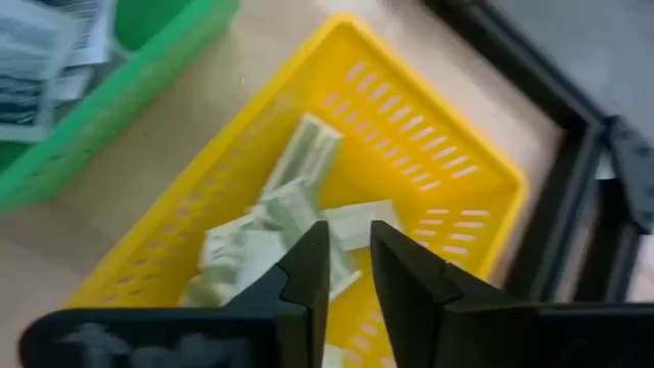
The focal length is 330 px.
Query: Q: distance between pixel (92, 64) and the yellow bin @ (449, 194)?
A) 6.6 inches
B) 4.7 inches
Result: A
Query: How far is pixel (405, 198) located from pixel (138, 161)?
A) 5.4 inches
B) 10.9 inches
Result: A
Query: Distance of the yellow bin @ (449, 194) from the lens?
A) 1.8 inches
B) 3.6 inches
C) 6.9 inches
D) 13.5 inches
Result: C
